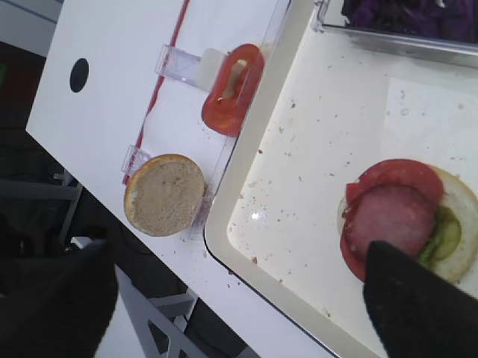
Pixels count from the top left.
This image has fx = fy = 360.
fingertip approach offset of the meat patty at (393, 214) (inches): 4.2
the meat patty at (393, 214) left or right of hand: right
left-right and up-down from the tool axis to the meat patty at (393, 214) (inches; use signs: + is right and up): (3.9, -1.6)
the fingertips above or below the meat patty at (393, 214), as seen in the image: below
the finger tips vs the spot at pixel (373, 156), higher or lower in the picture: lower
